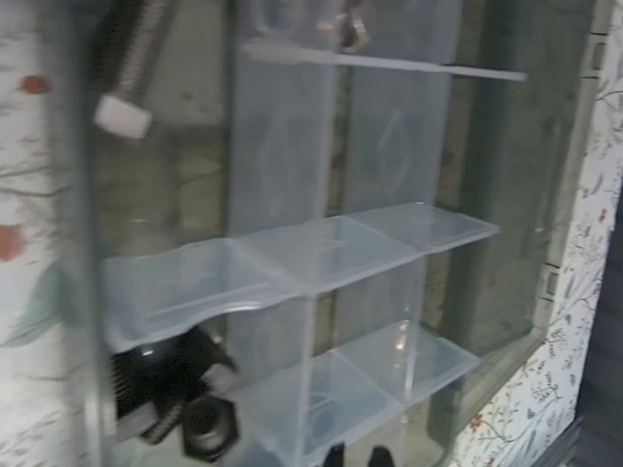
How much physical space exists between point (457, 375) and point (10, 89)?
0.22 meters

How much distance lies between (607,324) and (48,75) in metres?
0.66

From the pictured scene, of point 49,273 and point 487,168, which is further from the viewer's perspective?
point 487,168

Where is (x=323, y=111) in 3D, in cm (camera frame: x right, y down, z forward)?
(0.4, -3.5, 14.3)

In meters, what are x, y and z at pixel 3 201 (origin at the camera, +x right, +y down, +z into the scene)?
(-0.094, -0.010, 0.155)

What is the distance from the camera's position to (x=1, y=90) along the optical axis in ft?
0.48

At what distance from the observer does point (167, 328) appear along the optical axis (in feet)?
0.44

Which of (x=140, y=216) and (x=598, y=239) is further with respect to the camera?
(x=598, y=239)

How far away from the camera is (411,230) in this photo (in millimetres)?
202

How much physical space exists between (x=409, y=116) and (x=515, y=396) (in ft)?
1.21

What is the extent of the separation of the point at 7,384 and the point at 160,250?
6.2 centimetres

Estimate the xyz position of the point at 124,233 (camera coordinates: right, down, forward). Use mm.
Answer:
(-66, -1, 178)

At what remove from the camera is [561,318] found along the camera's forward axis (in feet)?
1.60

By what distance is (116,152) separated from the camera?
0.553 ft

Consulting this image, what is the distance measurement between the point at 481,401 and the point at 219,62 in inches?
12.84

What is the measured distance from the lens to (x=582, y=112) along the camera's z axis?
37.6 centimetres

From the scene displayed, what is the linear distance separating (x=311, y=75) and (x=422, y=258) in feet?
0.31

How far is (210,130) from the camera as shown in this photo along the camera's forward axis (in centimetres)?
18.7

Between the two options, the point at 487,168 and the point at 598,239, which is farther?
the point at 598,239

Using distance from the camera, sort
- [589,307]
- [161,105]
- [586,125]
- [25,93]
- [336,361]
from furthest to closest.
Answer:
[589,307] > [586,125] > [336,361] > [161,105] > [25,93]

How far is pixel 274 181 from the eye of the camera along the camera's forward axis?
168 mm

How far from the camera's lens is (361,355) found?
24.5 cm

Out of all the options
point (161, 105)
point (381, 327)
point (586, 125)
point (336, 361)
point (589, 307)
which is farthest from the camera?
point (589, 307)
